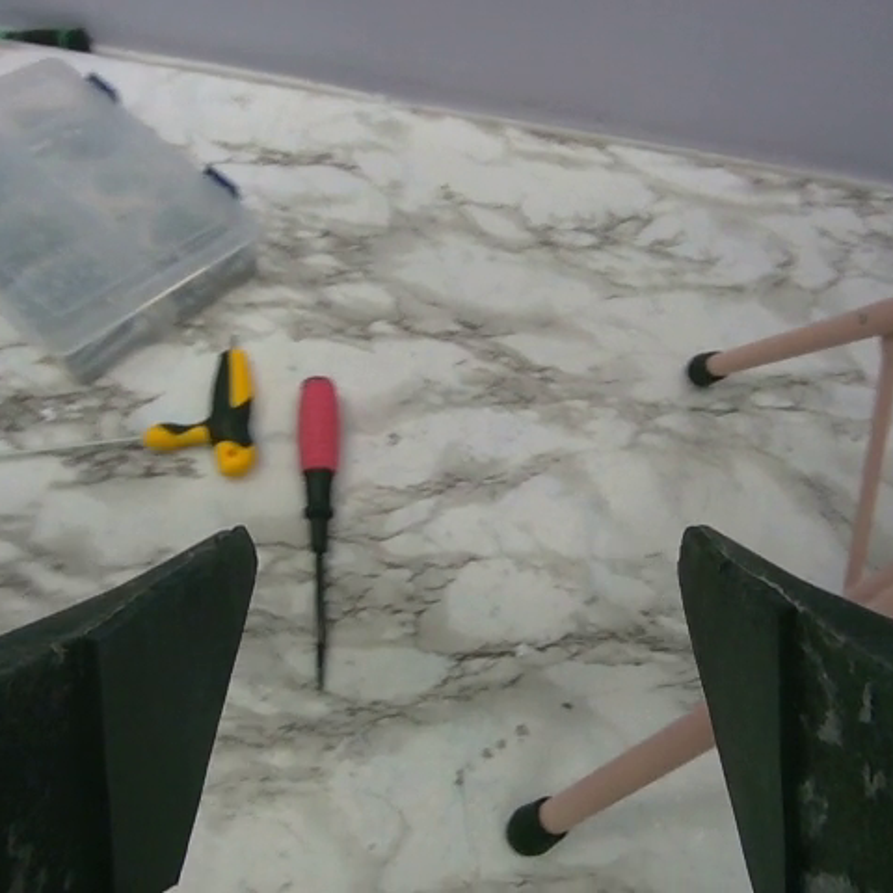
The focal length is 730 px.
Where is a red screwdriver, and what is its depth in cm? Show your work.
Pixel: (319, 432)
Edge pixels: (319, 378), (319, 687)
Apparent size = 687 − 378 = 309 px
Actual size ≈ 15.9 cm
Depth = focal length × actual size / apparent size = 730 × 15.9 / 309 = 37.6 cm
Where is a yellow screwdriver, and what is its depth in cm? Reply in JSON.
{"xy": [227, 432], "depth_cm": 37.8}
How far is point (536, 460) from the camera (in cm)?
40.8
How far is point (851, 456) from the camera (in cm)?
43.4
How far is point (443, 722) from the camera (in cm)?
33.4
